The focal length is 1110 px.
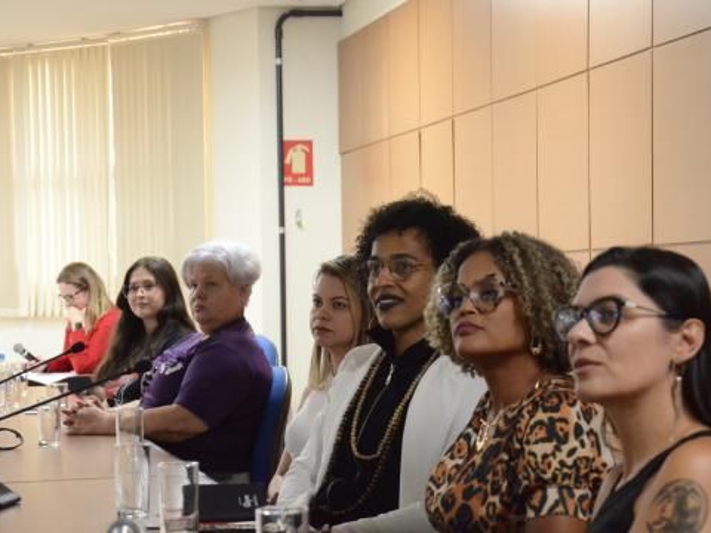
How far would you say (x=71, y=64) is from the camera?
8.87 meters

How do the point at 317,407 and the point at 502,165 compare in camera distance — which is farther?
the point at 502,165

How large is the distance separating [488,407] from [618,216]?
7.15 feet

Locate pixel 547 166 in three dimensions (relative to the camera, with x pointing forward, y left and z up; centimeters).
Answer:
(488, -84, 44)

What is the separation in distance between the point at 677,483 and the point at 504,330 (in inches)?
27.7

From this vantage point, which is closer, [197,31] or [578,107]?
[578,107]

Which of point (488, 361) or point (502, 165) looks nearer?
point (488, 361)

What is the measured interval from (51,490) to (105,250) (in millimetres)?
6182

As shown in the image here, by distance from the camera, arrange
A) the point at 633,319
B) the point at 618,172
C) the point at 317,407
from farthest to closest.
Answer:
the point at 618,172, the point at 317,407, the point at 633,319

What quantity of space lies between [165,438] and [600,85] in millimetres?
2178

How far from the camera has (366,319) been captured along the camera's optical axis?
351 cm

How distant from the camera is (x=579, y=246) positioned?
15.1ft

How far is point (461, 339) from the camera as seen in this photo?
2233 mm

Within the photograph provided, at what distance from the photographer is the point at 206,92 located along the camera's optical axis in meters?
8.15

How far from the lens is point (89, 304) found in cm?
687

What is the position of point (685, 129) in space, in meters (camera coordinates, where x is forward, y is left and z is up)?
(3.85, -1.14, 0.47)

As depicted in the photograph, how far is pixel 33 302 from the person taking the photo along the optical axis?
357 inches

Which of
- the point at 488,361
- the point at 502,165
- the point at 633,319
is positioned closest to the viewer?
the point at 633,319

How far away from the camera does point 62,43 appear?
29.0 ft

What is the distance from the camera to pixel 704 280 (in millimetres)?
1708

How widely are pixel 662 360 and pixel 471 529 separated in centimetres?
59

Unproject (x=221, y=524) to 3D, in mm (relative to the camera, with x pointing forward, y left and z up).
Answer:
(2271, 274, -529)

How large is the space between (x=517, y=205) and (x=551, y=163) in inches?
15.3
